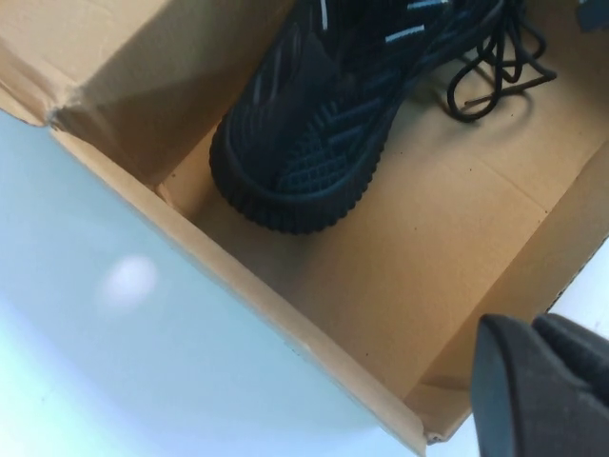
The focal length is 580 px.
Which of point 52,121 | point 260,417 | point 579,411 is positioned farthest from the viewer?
point 260,417

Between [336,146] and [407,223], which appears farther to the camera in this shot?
[407,223]

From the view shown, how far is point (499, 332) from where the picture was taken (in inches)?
4.03

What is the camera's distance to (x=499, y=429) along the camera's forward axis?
0.07 meters

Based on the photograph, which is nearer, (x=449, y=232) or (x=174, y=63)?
(x=174, y=63)

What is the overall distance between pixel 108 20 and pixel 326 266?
178 mm

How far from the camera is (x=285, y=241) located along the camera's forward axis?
35.7 centimetres

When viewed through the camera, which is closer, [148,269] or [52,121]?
[52,121]

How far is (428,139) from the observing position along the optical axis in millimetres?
369

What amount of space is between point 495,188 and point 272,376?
7.05 inches

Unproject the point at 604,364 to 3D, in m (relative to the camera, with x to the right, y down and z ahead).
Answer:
(0.047, 0.019, 0.090)

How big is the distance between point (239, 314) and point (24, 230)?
14.8cm

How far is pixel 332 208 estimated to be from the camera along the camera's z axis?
0.30 m

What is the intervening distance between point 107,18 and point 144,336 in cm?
18.4

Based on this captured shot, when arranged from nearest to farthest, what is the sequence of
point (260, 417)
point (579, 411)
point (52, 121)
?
1. point (579, 411)
2. point (52, 121)
3. point (260, 417)

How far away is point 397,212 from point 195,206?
12.6cm

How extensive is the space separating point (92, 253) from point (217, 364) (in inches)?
4.18

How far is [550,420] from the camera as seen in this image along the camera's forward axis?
0.08 m

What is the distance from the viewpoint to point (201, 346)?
0.35 metres

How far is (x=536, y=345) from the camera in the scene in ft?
0.32

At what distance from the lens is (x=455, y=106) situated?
0.37 m

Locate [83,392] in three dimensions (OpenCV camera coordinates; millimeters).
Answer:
(-130, 91, 349)

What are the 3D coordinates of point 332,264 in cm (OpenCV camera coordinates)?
(1.9, 1.4, 35.2)
